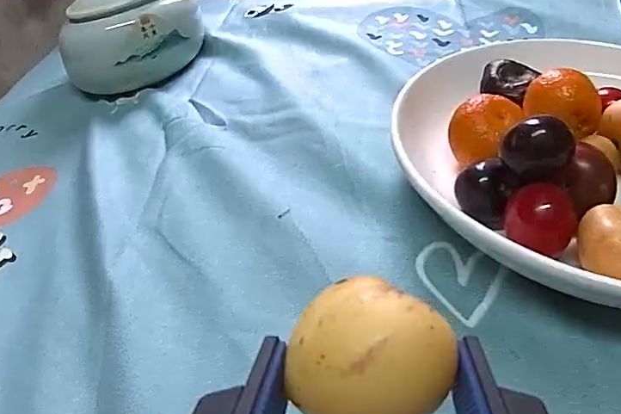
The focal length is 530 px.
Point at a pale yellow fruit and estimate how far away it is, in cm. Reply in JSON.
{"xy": [371, 355], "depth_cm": 10.2}
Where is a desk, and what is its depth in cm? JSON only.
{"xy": [162, 219], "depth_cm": 27.3}
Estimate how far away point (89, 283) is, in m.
0.24
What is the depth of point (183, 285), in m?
0.23
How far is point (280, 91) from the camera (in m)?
0.38
